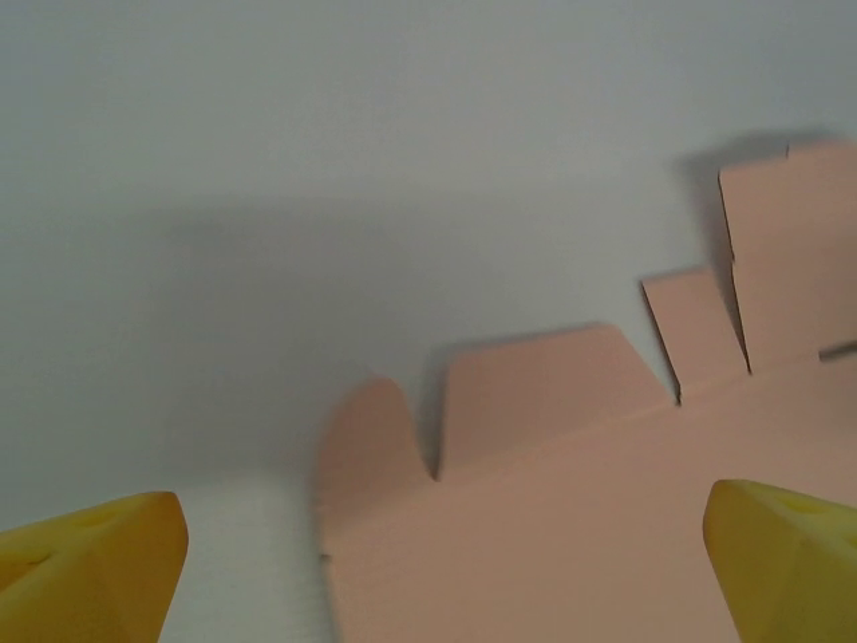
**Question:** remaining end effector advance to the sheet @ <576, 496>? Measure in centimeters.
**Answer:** 7.0 centimeters

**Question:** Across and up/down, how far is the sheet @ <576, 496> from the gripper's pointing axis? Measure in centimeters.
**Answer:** 5.0 centimeters right, 6.4 centimeters down

